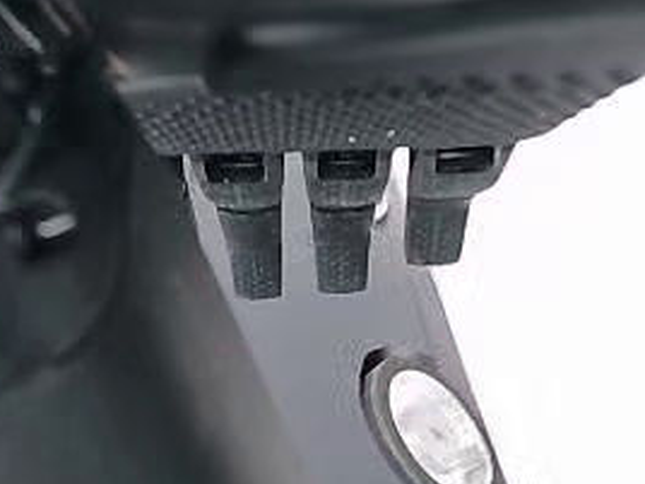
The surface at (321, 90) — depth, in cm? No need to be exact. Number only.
7

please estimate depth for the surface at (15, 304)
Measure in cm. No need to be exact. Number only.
5

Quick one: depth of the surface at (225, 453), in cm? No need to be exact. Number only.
7

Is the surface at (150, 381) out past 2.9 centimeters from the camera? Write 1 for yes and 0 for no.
1

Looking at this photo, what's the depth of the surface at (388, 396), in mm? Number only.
780

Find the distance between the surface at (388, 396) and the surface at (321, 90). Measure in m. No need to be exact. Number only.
0.74

